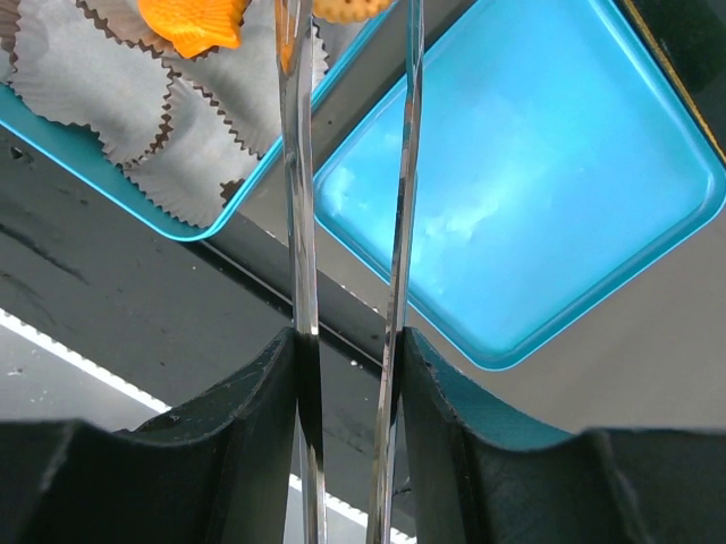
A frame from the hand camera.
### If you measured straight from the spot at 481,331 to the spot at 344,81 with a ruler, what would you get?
That's roughly 18.2 centimeters.

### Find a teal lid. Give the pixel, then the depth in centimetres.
511,193, 26.4 centimeters

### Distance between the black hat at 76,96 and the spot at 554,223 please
No black hat in view, so I can't say.

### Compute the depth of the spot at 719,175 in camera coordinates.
Close to 25.6 centimeters.

